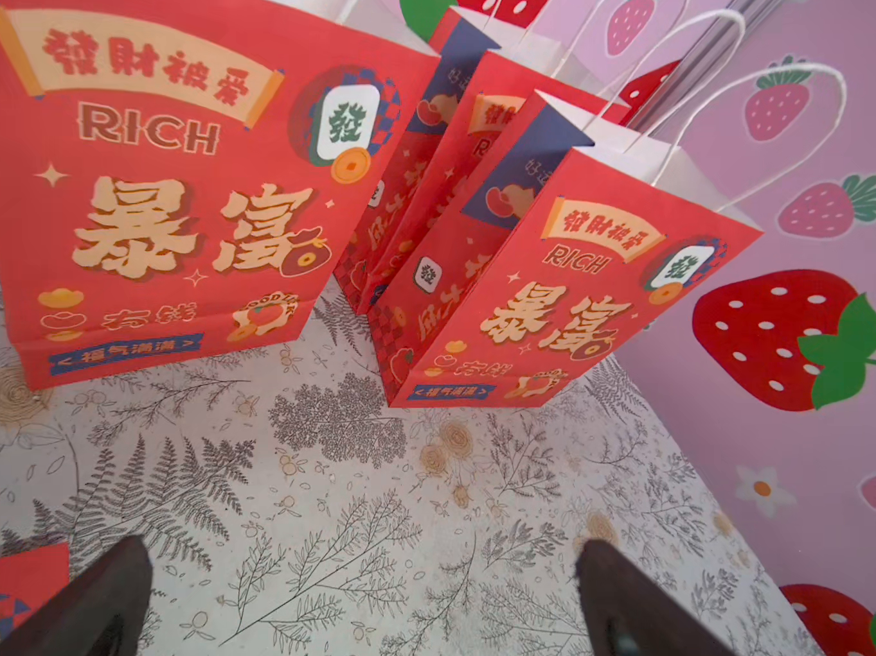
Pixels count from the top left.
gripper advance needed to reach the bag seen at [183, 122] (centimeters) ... 15.1
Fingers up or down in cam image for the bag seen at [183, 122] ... up
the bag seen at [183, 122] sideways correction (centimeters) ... 8.9 to the left
